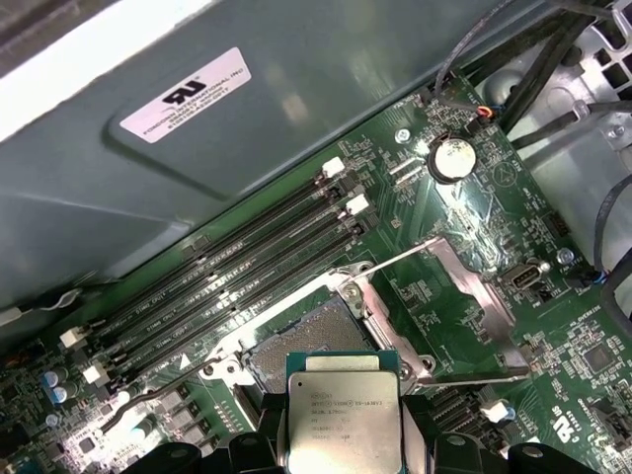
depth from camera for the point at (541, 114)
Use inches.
8.3 in

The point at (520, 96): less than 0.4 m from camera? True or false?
true

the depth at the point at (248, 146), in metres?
0.141 m

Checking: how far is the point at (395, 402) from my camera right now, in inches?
5.5 in

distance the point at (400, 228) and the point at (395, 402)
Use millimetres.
87 mm

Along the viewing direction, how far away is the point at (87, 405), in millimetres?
199 mm

